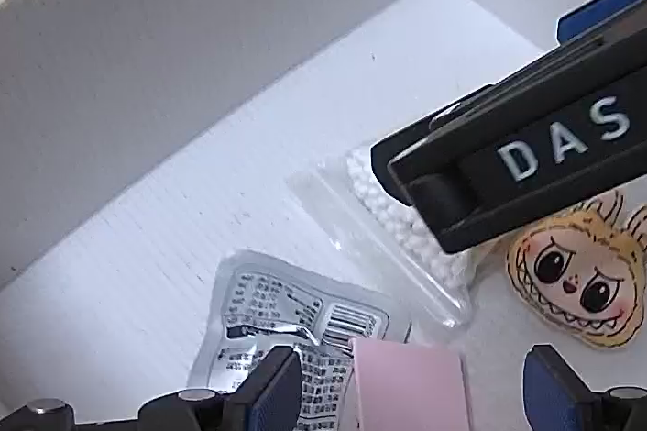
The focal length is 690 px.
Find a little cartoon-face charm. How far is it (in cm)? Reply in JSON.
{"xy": [575, 267], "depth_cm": 22.8}
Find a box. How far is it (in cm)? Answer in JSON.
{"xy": [20, 226], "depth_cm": 21.3}
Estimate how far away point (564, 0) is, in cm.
28.6
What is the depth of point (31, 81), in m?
0.180
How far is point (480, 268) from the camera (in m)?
0.254
